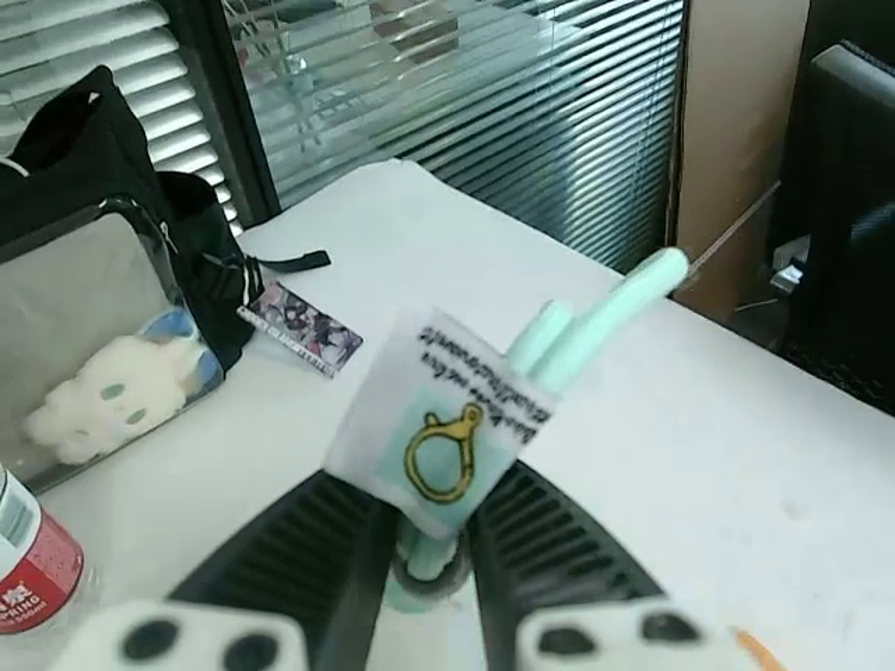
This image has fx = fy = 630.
Please tell me how long the small card at (x=301, y=329) is. (in cm) Leave out the unit.

9.6

What's the camera depth reading for the red-labelled bottle at (x=30, y=559)? (in cm) Leave out the unit.

35.7

From where this photo was taken, how far away is the small card at (x=301, y=329)? (in cm) Leave out the unit.

54.4

How much is the distance from the small card at (x=301, y=329) to the plush toy at (x=123, y=390)? (in cm) Leave out the unit.

14.4

